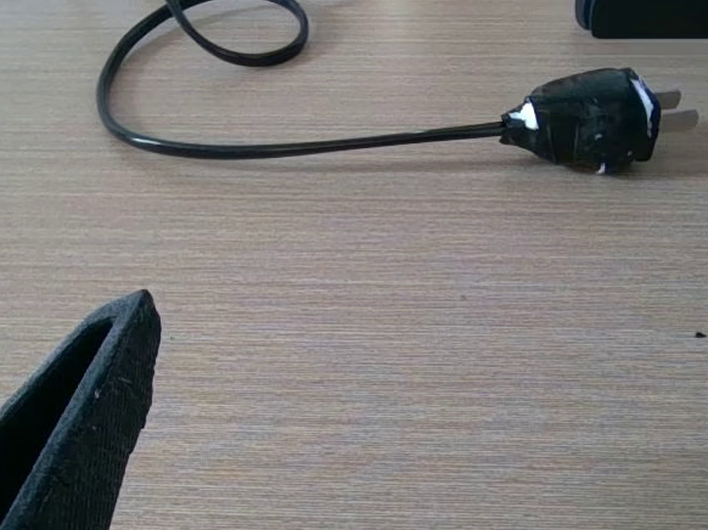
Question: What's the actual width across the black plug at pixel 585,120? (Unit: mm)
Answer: 29 millimetres

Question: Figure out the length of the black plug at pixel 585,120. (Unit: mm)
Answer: 59 millimetres

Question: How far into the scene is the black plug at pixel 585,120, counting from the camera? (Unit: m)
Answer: 0.225 metres

